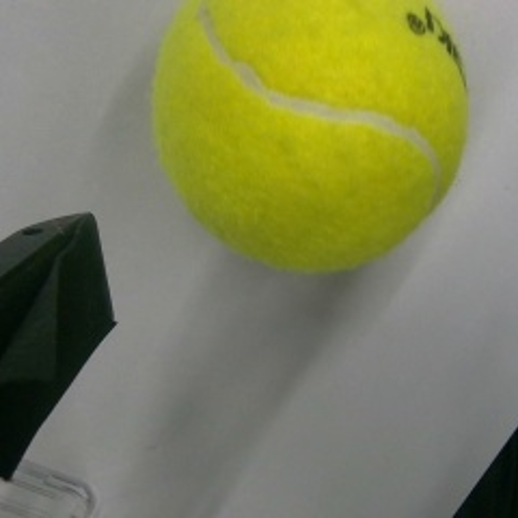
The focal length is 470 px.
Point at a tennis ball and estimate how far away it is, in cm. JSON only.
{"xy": [307, 93], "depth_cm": 7.3}
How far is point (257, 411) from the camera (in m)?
0.16
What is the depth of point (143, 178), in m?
0.14
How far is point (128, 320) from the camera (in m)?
0.14
